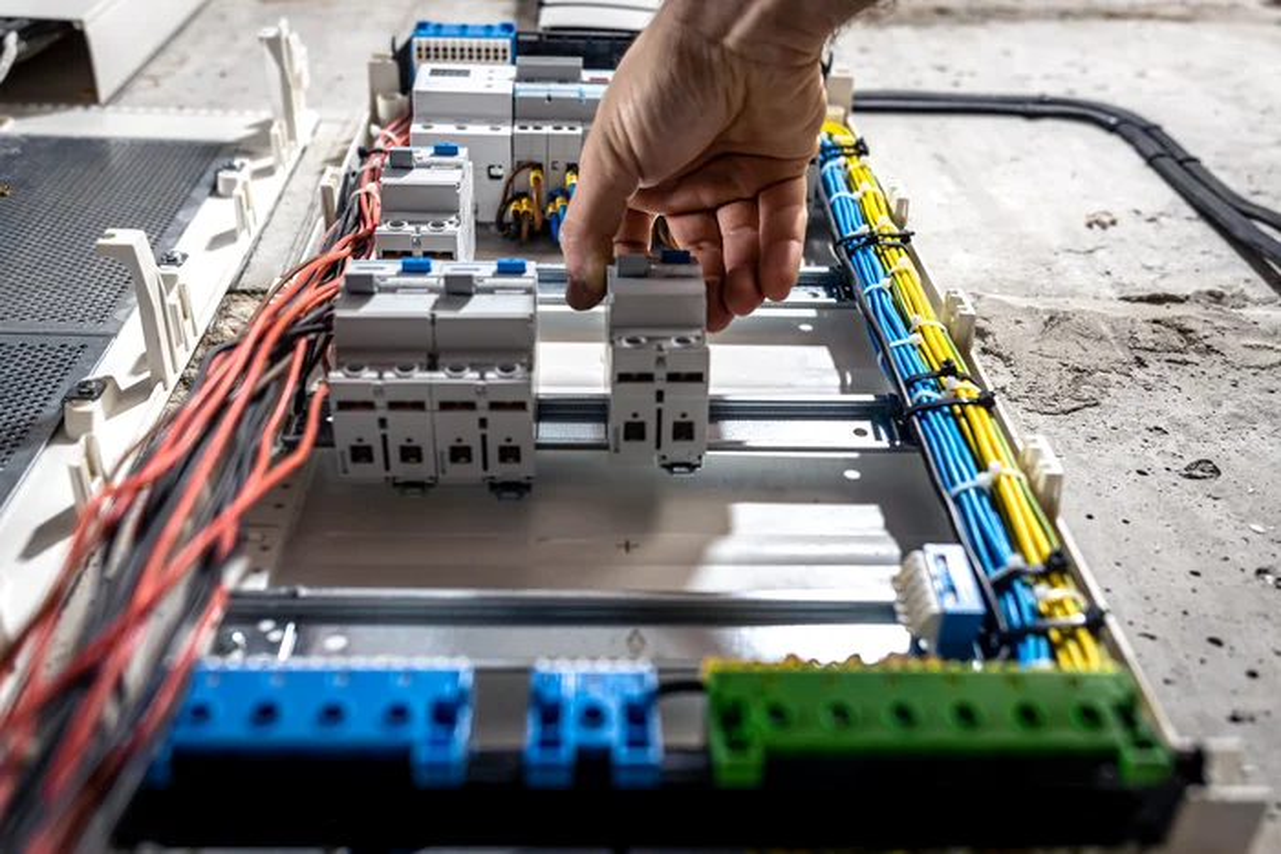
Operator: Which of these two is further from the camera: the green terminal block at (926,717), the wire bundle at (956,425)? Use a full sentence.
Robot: As for the green terminal block at (926,717) and the wire bundle at (956,425), the farther away is the wire bundle.
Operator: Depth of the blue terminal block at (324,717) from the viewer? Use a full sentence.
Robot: From the viewpoint of this photo, the blue terminal block at (324,717) is 0.433 m away.
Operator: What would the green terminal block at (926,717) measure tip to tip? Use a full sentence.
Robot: Based on the photo, the length of the green terminal block at (926,717) is estimated at 0.114 m.
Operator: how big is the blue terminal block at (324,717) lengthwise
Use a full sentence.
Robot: The physical length of the blue terminal block at (324,717) comes to roughly 0.075 m.
